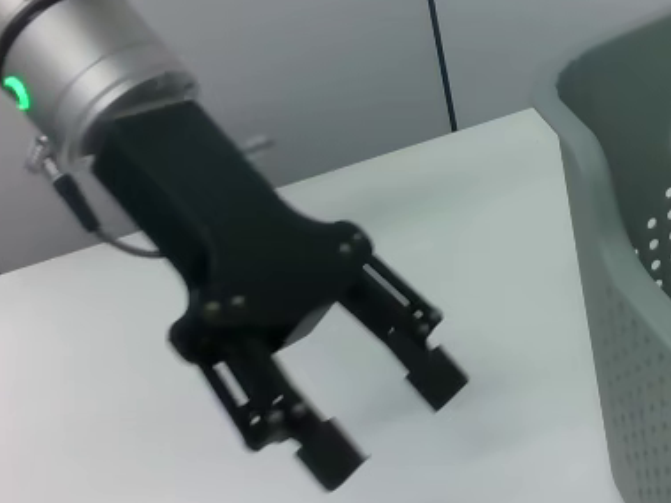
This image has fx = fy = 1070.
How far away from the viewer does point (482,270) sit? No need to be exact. It's about 24 inches away.
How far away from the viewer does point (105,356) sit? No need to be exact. It's about 25 inches away.
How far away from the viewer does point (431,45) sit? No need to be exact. It's about 32 inches away.
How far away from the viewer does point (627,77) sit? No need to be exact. It's about 16 inches away.
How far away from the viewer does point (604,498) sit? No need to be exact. It's about 18 inches away.
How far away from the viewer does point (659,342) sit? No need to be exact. It's about 12 inches away.
